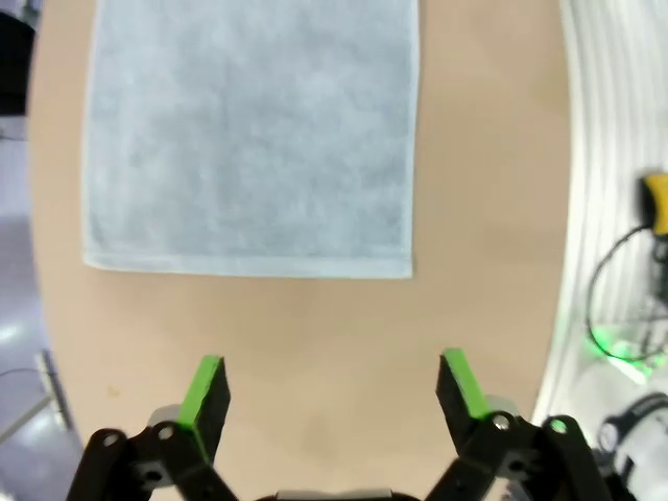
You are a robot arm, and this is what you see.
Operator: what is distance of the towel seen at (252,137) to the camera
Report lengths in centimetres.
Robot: 32 cm.
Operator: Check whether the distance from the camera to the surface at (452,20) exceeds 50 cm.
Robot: No.
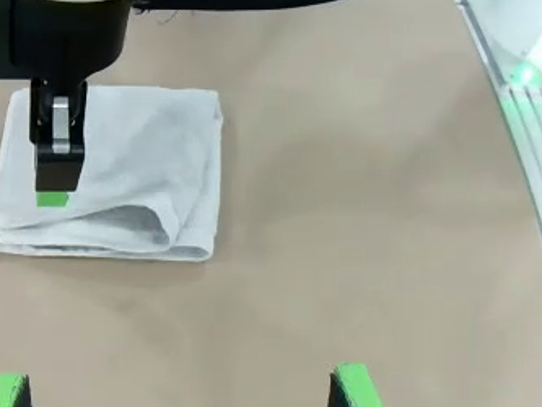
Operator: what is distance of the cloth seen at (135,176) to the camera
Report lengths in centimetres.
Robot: 50 cm.
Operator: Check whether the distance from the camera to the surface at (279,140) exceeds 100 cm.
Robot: No.
